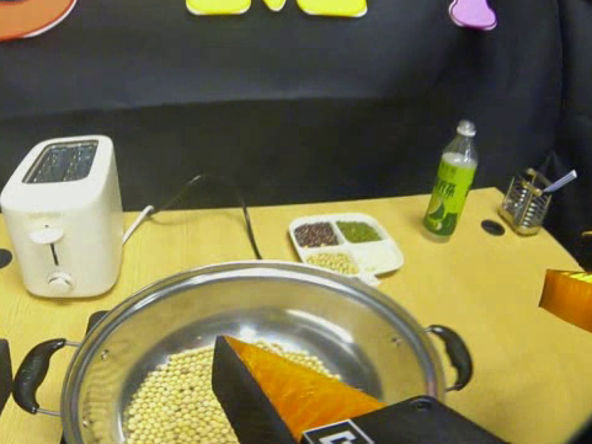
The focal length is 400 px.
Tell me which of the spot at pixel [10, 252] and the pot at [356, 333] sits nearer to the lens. The pot at [356, 333] is closer.
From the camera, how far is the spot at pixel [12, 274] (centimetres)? About 42.1 centimetres.
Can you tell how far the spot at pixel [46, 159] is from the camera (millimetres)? Maybe 428 millimetres.
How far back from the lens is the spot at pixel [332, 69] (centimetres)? Around 68.0 centimetres.
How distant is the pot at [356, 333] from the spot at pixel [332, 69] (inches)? approx 20.9 inches
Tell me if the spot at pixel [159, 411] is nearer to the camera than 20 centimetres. no
